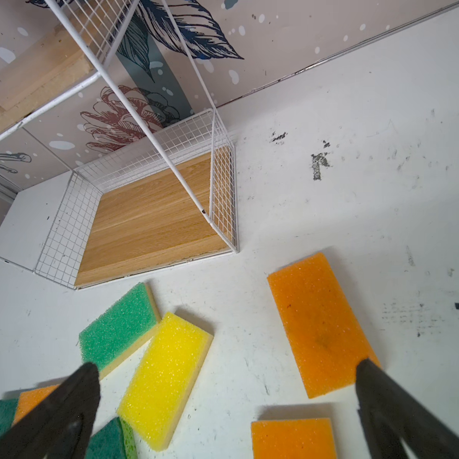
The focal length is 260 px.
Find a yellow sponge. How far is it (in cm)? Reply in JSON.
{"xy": [160, 388], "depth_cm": 28.3}
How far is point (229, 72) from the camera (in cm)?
52.6
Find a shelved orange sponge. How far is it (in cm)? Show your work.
Location: (328, 341)
Opposite edges: (288, 338), (352, 311)
Size in pixels = √((352 − 288)² + (338 − 311)²) = 69 px
Physical size ≈ 6.6 cm
Distance = focal length × physical size / size in pixels = 260 × 6.6 / 69 = 24.9 cm
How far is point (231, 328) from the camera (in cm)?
30.4
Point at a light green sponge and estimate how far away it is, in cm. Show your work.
Location: (111, 338)
Opposite edges: (84, 361), (154, 302)
Size in pixels = √((154 − 84)² + (361 − 302)²) = 92 px
Physical size ≈ 11.8 cm
Distance = focal length × physical size / size in pixels = 260 × 11.8 / 92 = 33.3 cm
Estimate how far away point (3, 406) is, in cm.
36.4
